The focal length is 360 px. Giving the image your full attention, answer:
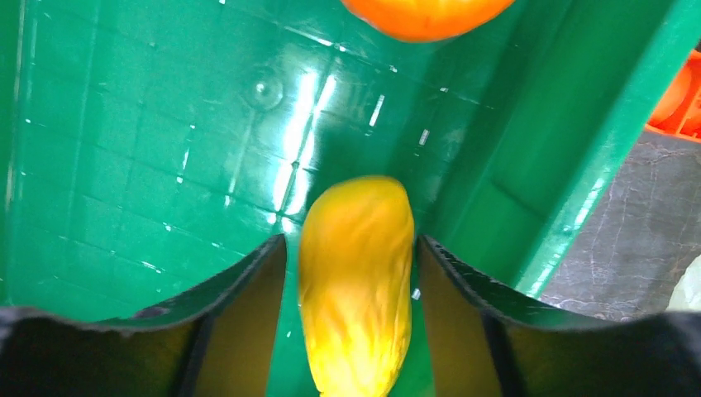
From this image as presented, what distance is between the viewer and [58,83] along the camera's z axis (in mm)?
166

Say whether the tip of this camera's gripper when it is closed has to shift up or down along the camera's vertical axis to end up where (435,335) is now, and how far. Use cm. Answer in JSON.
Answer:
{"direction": "down", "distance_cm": 2.5}

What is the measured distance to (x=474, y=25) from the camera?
11.4cm

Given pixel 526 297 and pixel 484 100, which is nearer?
pixel 526 297

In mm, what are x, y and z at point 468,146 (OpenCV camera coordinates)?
(51, -24, 163)

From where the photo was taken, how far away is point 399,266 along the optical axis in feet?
0.433

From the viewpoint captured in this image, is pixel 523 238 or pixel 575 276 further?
pixel 575 276

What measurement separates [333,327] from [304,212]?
0.065 metres

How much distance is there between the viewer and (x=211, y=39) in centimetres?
15.8

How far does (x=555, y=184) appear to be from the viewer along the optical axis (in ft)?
0.374

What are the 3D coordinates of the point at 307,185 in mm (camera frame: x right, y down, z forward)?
(-24, -7, 174)

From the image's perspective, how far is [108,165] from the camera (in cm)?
17.7

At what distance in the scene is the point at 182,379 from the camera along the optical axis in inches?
2.33

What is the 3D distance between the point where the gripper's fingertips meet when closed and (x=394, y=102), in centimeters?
6.6

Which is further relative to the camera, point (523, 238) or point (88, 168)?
point (88, 168)

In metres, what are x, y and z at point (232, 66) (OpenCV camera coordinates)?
(-0.056, -0.060, 0.161)

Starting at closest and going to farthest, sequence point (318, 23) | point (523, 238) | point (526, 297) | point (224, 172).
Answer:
point (526, 297) < point (523, 238) < point (318, 23) < point (224, 172)

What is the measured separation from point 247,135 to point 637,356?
0.161 metres

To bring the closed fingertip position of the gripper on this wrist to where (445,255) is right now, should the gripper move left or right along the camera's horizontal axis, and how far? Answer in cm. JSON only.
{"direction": "right", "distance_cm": 3.1}

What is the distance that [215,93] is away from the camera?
16.5 centimetres

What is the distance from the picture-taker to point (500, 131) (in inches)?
6.02

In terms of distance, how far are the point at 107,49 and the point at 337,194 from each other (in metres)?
0.129

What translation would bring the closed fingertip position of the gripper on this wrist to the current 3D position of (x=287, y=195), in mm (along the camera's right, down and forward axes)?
(-32, -20, 27)

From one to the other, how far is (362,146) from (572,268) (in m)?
0.123

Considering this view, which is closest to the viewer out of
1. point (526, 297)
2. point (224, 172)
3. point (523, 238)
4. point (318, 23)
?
point (526, 297)

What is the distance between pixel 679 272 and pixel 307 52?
0.211m

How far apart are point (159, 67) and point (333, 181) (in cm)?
9.5
